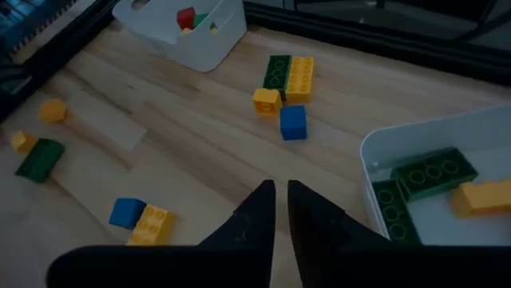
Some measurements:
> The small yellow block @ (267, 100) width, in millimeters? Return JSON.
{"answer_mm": 36}
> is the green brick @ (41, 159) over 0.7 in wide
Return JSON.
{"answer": true}
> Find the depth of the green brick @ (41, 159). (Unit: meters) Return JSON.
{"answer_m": 0.38}
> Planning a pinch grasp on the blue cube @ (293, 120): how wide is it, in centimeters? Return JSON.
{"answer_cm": 3}
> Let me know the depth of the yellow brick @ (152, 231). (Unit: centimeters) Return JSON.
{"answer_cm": 29}
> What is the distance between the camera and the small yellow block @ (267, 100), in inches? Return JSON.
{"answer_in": 13}
